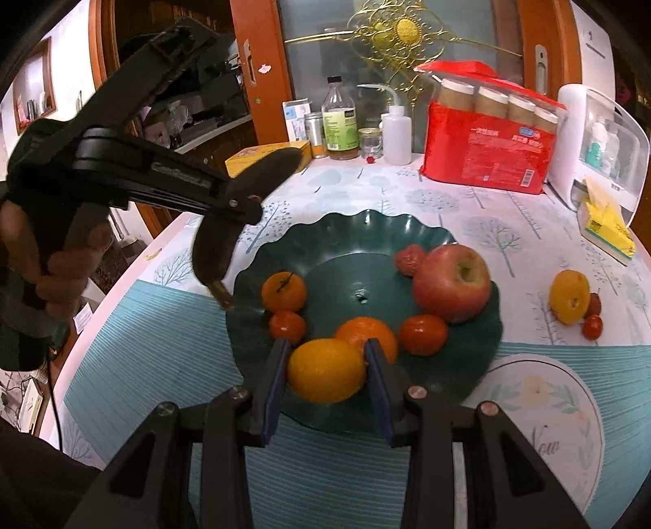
Q1. Say the depth of pixel 157,360.
A1. 202 mm

Q2. Find the depth of pixel 505,174.
A2. 345 mm

Q3. Which is closer to the camera if you compare pixel 309,201 and pixel 361,256?
A3. Pixel 361,256

Q4. Which is nearer to the camera, would you say: pixel 268,462 or pixel 241,473?
A4. Pixel 241,473

Q5. Along the viewing direction, how far away is pixel 435,178?
A5. 398 mm

